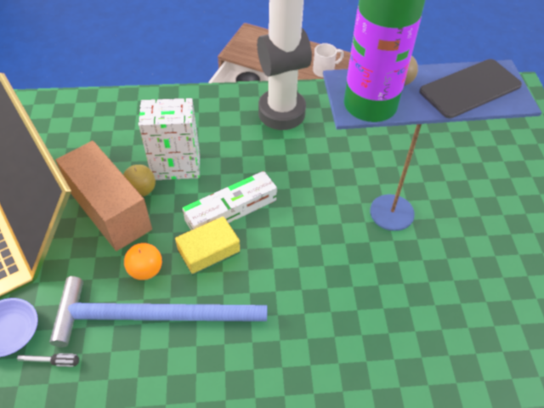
pixel (422, 195) to the bowl at (4, 327) depth separation: 17.7 cm
the box at (104, 195) vs the phone at (469, 87) nearer: the phone
pixel (159, 191) distance from lens: 106.6 cm
farther target (pixel (412, 398), pixel (49, 100)): pixel (49, 100)
pixel (121, 157) distance from lens: 111.6 cm
